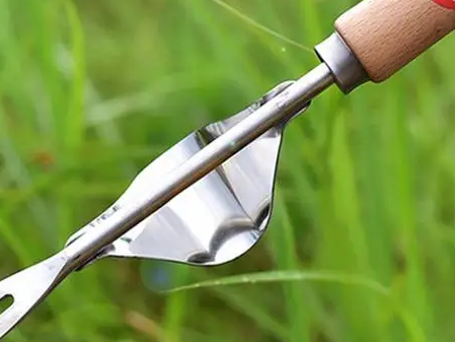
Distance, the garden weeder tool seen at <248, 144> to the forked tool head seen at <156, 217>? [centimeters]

Roughly 4.0 cm

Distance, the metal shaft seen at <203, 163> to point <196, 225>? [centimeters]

Roughly 3.1 cm

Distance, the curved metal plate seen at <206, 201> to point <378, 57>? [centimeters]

Roughly 7.8 cm

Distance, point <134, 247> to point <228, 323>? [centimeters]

Roughly 29.0 cm

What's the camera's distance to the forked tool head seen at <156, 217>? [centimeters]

Roughly 54.7 cm

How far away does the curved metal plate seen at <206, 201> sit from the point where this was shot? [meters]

Roughly 0.554 m

